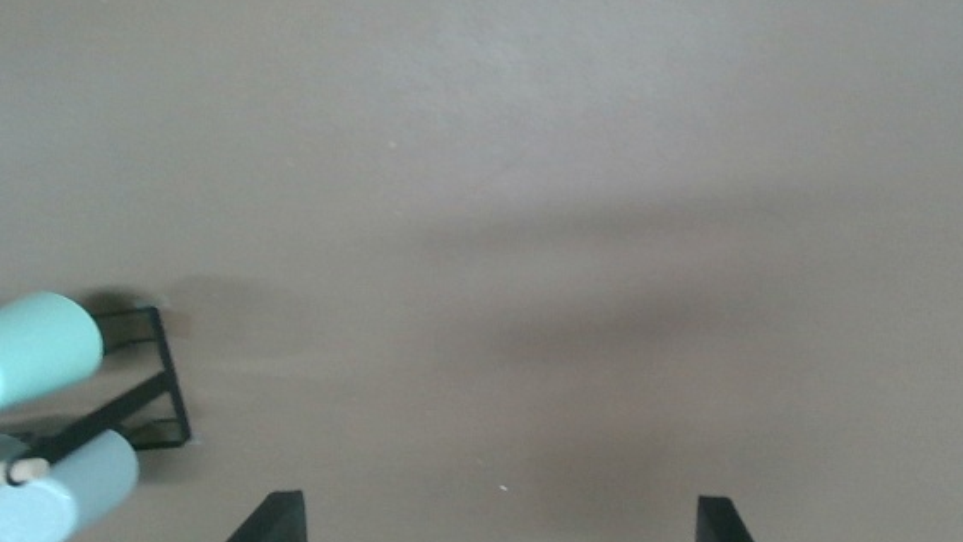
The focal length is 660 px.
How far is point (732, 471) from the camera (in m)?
0.610
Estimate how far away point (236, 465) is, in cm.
61.6
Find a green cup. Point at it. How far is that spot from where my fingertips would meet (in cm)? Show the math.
Where the fingertips would meet: at (508, 510), depth: about 16.4 cm
Green cup: at (43, 342), depth: about 46.7 cm
Ahead = object depth - fingertip depth = 46.7 - 16.4 = 30.3 cm
Right of the fingertips: about -35.1 cm
Down from the fingertips: about -0.7 cm
Total distance = sqrt(ahead^2 + right^2 + down^2) = sqrt(30.3^2 + (-35.1)^2 + (-0.7)^2) = 46.4 cm
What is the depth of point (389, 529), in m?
0.628
